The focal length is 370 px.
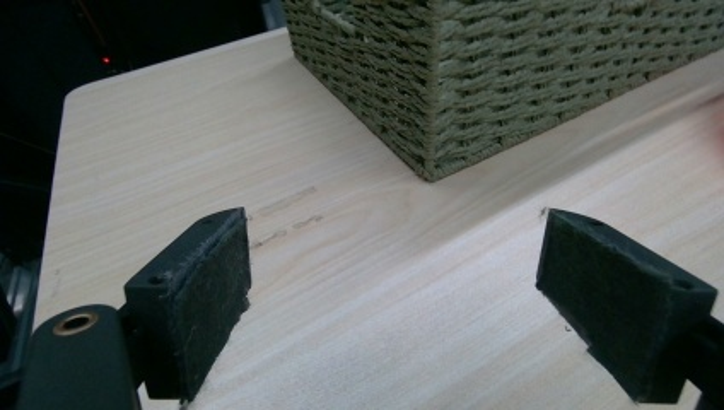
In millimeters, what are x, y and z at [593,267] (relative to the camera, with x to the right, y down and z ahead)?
(49, 13, 78)

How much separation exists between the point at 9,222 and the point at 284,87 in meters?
1.168

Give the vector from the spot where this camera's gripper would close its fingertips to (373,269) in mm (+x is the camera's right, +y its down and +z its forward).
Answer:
(-4, 27, 90)

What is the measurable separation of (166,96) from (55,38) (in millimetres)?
1117

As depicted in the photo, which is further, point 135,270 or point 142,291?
point 135,270

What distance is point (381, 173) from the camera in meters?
0.257

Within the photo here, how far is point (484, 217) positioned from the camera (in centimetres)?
22.0

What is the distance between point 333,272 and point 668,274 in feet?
0.519

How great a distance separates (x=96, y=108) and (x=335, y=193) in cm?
29.8

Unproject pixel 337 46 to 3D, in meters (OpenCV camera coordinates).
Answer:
(-0.020, -0.125, 0.291)

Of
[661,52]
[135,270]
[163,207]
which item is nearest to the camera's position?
[135,270]

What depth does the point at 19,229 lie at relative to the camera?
106.9 centimetres

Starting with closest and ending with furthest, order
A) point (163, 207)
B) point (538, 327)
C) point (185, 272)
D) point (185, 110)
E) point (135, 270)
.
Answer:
point (185, 272) < point (538, 327) < point (135, 270) < point (163, 207) < point (185, 110)

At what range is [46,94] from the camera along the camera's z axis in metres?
1.150

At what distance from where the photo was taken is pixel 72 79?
3.874ft

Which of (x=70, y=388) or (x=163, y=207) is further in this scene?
(x=163, y=207)

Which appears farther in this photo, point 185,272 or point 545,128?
point 545,128

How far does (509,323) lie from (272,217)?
0.494 feet

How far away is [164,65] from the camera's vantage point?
43.1 centimetres

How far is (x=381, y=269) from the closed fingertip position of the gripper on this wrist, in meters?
0.093

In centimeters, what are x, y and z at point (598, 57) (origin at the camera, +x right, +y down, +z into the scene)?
(16.1, -10.1, 25.0)

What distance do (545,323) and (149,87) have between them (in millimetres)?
425

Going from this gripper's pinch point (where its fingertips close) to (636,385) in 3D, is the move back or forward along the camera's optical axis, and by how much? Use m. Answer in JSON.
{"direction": "back", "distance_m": 0.044}

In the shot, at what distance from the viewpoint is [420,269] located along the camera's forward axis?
200 millimetres

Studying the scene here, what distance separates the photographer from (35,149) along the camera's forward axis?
106.4 cm

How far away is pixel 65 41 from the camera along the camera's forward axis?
1.137 meters

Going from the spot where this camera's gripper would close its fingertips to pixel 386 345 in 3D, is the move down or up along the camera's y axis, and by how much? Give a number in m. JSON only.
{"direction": "down", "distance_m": 0.058}
